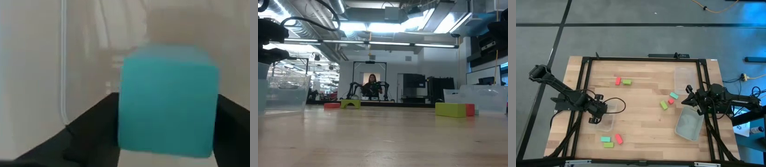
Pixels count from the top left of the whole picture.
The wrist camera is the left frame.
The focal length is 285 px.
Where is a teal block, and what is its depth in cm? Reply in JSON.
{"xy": [169, 101], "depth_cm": 8.6}
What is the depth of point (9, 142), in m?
0.165
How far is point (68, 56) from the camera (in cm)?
15.9
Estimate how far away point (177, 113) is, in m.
0.086
